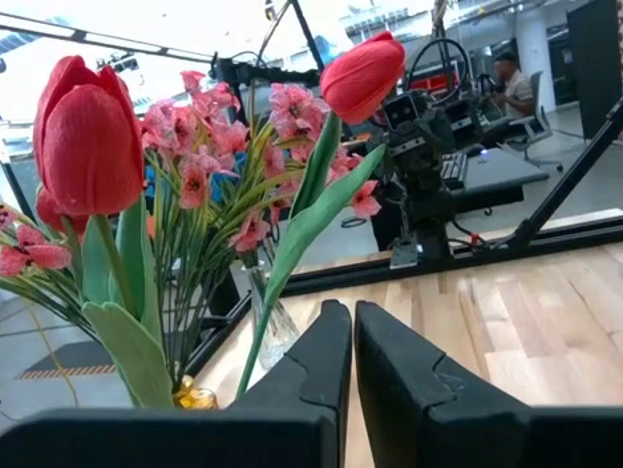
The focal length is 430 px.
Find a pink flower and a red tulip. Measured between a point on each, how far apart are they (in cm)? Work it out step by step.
Pink flower: at (36, 253), depth: about 22.1 cm
Red tulip: at (87, 141), depth: about 12.2 cm
Difference in the image plane: about 8.6 cm
Depth difference = 22.1 - 12.2 = 9.9 cm
Total distance = sqrt(difference in the image plane^2 + depth difference^2) = sqrt(8.6^2 + 9.9^2) = 13.1 cm
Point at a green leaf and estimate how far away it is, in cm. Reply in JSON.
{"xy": [133, 350], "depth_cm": 15.6}
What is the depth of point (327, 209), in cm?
21.1
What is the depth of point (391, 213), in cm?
109.3
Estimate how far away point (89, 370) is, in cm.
286.3
